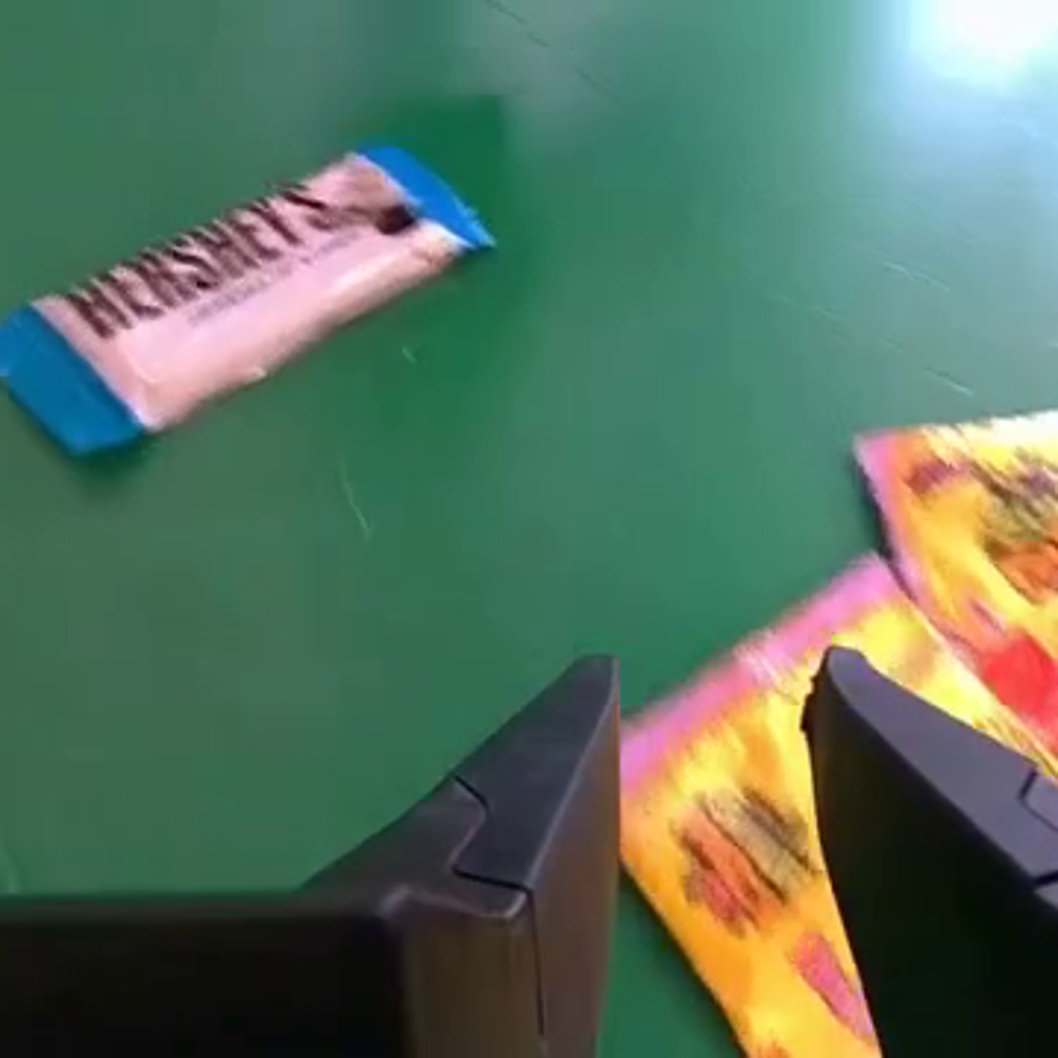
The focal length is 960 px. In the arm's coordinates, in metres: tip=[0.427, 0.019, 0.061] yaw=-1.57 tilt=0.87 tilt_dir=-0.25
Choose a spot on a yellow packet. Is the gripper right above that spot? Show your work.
Yellow packet: pixel (753, 824)
Spot straight below the gripper: (591, 805)
Offset right in the image ≈ 0.028 m
Offset up in the image ≈ -0.002 m
Image right, in the arm's axes = (cos(yaw), sin(yaw)) = (cos(-1.57), sin(-1.57)) = (0.001, -1.000)
Image up, in the arm's axes = (-sin(yaw), cos(yaw)) = (1.000, 0.001)
Move = offset right · image right + offset up · image up = 0.028 · (0.001, -1.000) + (-0.002) · (1.000, 0.001) = (-0.002, -0.028) m
Goal = tip + move = (0.427, 0.019) + (-0.002, -0.028) = (0.425, -0.009) m
Length of the move = √((-0.002)² + (-0.028)²) = 0.028 m
Lined up (within 0.02 m)? 0.028 ≥ 0.02, so no
